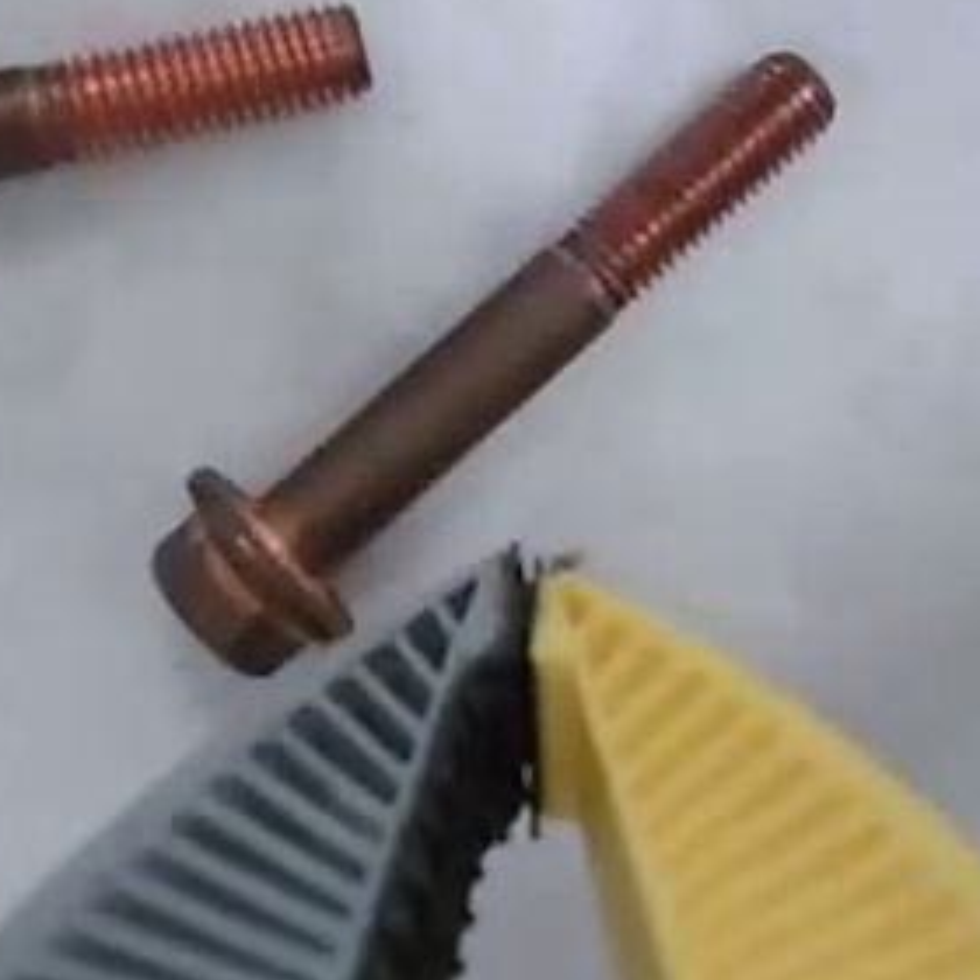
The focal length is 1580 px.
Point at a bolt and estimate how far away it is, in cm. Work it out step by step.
Pixel: (498, 365)
Endpoints: (192, 630), (764, 58)
Size in pixels = √((764 - 192)² + (630 - 58)²) = 809 px
Real size ≈ 7.6 cm
Distance = focal length · real size / size in pixels = 1580 · 7.6 / 809 = 14.8 cm
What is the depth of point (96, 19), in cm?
15.0
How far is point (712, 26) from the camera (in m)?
0.15
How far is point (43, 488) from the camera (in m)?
0.15
